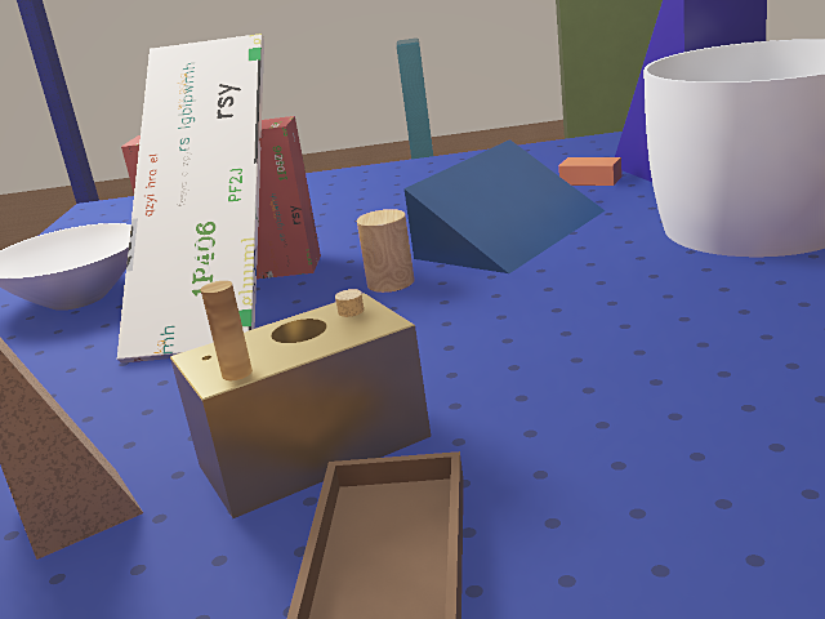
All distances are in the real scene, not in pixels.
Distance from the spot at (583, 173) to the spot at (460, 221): 173 millimetres
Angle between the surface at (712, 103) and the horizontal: 90°
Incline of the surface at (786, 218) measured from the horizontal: 80°
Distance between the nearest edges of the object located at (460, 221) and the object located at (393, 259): 25 millimetres
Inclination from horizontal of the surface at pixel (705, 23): 90°
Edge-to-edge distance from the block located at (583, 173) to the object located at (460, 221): 49 millimetres
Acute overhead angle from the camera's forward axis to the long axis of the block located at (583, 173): 59°
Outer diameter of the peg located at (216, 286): 12 millimetres
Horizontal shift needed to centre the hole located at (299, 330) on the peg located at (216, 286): 40 millimetres
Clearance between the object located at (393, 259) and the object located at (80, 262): 161 millimetres
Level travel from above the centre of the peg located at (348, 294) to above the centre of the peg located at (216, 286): 65 millimetres
